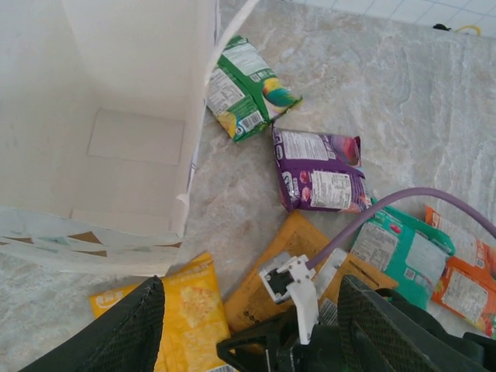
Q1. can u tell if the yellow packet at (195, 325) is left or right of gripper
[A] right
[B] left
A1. B

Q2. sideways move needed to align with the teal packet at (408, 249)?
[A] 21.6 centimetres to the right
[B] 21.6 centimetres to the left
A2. A

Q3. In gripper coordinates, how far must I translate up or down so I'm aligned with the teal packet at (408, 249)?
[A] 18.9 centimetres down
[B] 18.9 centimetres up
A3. A

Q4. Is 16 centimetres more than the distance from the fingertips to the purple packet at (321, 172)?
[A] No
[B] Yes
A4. A

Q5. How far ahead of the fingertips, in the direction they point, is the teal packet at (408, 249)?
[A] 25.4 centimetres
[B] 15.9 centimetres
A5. A

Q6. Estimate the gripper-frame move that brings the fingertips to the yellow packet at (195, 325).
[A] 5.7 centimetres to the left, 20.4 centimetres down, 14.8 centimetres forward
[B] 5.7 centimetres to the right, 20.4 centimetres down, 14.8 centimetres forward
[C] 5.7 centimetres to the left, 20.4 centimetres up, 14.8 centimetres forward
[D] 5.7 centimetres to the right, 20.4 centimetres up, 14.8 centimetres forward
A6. A

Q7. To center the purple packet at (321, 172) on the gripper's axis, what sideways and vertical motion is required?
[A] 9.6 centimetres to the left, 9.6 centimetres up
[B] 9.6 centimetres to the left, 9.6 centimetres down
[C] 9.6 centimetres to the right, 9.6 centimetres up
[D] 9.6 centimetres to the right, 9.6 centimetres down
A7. D

